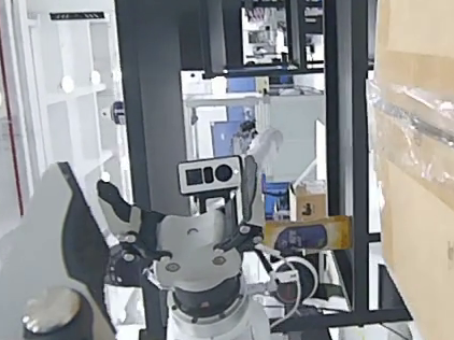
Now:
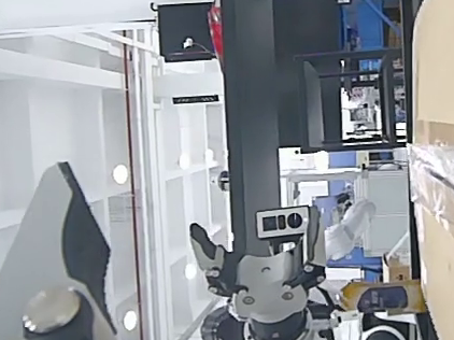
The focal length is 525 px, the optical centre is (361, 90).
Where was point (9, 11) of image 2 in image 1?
out of view
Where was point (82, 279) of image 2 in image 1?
on the gripper
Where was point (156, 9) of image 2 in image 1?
out of view
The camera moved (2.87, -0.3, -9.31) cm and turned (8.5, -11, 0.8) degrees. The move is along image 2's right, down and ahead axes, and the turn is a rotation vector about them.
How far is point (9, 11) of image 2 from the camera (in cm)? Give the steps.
Same point in image 1: out of view, so can't triangulate
Estimated depth ≈ 428.9 cm
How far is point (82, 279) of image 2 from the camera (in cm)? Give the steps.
Same point in image 1: it moves with the camera, so can't triangulate
Estimated depth ≈ 9.0 cm
